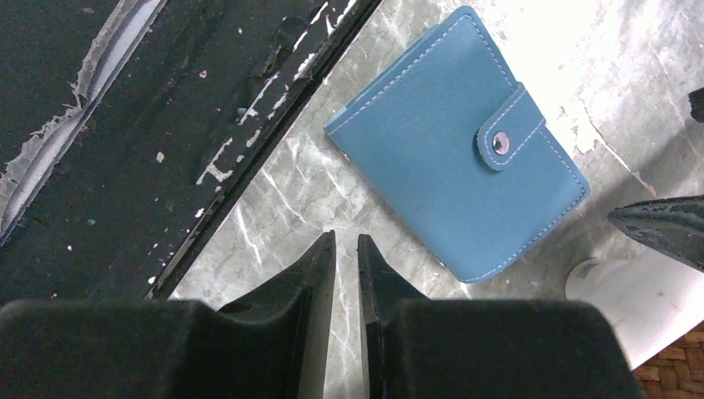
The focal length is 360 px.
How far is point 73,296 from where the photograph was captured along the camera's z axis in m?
0.166

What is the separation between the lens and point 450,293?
20.1 cm

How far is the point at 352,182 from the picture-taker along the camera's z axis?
0.178 m

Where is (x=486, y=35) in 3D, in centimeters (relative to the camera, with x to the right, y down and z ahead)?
(5.1, -6.4, 14.2)

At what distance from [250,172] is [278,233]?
0.108 feet

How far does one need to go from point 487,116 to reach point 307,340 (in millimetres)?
117

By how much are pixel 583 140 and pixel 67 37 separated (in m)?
0.244

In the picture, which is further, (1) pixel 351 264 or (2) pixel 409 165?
(1) pixel 351 264

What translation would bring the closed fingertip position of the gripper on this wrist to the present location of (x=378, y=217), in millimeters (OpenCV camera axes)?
(16, -9, 35)

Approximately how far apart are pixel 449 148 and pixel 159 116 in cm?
12.5

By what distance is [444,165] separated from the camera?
152 millimetres

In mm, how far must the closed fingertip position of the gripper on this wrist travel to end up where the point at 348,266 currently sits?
41

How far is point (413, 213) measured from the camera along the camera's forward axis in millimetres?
161

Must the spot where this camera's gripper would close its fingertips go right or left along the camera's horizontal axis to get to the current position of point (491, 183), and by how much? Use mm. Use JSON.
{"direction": "right", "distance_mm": 64}

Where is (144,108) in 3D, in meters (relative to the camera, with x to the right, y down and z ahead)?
(-0.092, -0.038, 0.154)

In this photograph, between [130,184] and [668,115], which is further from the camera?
[668,115]

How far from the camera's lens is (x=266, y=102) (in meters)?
0.162

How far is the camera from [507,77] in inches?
5.88

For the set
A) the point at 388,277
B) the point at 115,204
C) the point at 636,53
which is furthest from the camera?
the point at 636,53

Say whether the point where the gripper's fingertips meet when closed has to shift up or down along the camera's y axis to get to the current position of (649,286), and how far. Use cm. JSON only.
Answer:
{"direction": "down", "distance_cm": 2.0}

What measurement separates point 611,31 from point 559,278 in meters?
0.137

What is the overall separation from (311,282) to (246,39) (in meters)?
0.116

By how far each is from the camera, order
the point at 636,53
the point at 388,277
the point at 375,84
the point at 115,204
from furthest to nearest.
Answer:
the point at 636,53
the point at 115,204
the point at 375,84
the point at 388,277

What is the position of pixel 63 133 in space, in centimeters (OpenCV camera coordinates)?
(-12.3, -2.7, 14.8)

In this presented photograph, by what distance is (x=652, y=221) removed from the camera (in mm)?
105

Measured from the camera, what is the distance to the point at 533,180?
0.525 ft
